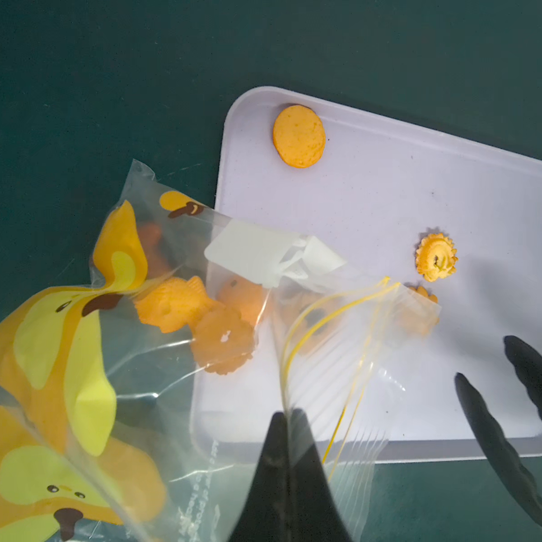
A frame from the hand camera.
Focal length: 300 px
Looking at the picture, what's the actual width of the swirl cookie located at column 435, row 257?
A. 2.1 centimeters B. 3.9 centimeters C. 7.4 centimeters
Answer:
B.
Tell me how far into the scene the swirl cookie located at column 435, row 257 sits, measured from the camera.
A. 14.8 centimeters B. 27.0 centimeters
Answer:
B.
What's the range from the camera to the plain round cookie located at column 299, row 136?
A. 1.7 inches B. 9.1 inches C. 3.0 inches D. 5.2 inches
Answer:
B.
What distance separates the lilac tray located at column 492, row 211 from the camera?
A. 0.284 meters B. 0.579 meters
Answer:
A.
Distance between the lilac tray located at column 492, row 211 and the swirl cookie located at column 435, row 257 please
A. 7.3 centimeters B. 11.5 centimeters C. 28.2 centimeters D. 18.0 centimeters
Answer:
A.
